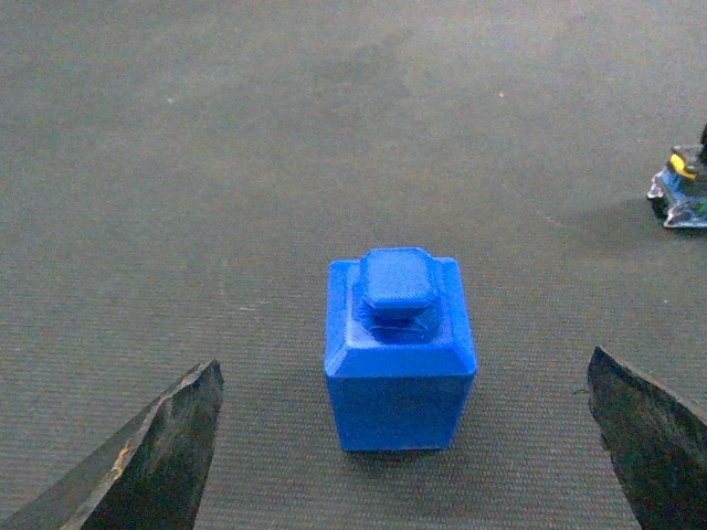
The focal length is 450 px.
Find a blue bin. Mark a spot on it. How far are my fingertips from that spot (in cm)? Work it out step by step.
Where the fingertips would meet: at (403, 377), depth ≈ 10.0 cm
Blue bin: at (399, 352), depth ≈ 13.0 cm
Ahead = object depth - fingertip depth = 13.0 - 10.0 = 3.0 cm
Right of the fingertips ≈ 0.1 cm
Down from the fingertips ≈ 0.0 cm
Straight-line distance = √(ahead² + right² + down²) = √(3.0² + 0.1² + 0.0²) = 3.0 cm
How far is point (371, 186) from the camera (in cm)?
30.0
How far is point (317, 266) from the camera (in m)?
0.252
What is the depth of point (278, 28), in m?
0.506
